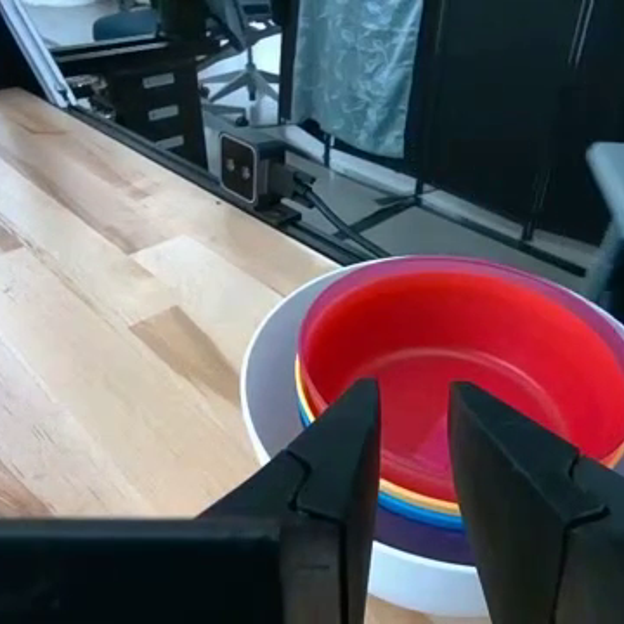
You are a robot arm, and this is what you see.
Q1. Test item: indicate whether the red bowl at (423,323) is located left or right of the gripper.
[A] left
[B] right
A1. [B] right

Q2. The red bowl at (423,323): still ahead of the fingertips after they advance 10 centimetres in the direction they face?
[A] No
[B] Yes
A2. [B] Yes

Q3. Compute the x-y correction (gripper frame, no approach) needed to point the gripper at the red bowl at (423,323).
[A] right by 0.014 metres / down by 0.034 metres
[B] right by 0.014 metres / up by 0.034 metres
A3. [A] right by 0.014 metres / down by 0.034 metres

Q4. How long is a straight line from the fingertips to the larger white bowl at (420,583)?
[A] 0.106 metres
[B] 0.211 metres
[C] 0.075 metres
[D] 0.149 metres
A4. [C] 0.075 metres

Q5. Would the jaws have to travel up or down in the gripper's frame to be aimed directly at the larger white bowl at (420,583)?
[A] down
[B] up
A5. [A] down

